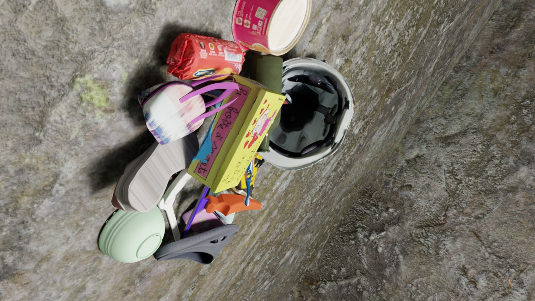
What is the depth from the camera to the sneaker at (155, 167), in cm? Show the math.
Edges: (192, 132), (127, 211)
Actual span across the view ~ 19.6 cm
Span in the image = sqrt((192 - 127)**2 + (211 - 132)**2) = 102 px
Focal length ~ 420 px
Distance = focal length * actual span / span in the image = 420 * 19.6 / 102 = 80.7 cm
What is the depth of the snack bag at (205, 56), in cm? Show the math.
Edges: (168, 54), (242, 66)
Actual span across the view ~ 13.4 cm
Span in the image = sqrt((242 - 168)**2 + (66 - 54)**2) = 75 px
Distance = focal length * actual span / span in the image = 420 * 13.4 / 75 = 75.0 cm
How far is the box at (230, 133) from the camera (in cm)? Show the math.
Edges: (262, 85), (210, 190)
Actual span across the view ~ 23.3 cm
Span in the image = sqrt((262 - 210)**2 + (190 - 85)**2) = 117 px
Distance = focal length * actual span / span in the image = 420 * 23.3 / 117 = 83.6 cm
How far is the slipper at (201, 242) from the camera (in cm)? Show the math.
Edges: (154, 257), (238, 229)
Actual span across the view ~ 23.1 cm
Span in the image = sqrt((238 - 154)**2 + (257 - 229)**2) = 89 px
Distance = focal length * actual span / span in the image = 420 * 23.1 / 89 = 109.0 cm
